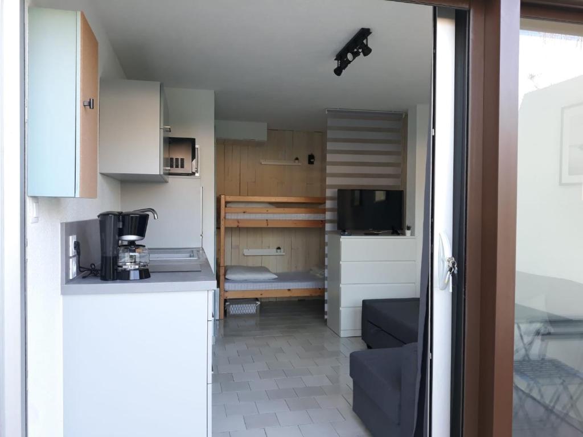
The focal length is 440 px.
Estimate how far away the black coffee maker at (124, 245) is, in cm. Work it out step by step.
Opposite edges: (124, 211), (124, 280)
Real size: about 32.2 cm
Size in pixels = 280 - 211 = 69 px
Depth = focal length * real size / size in pixels = 440 * 32.2 / 69 = 205.3 cm
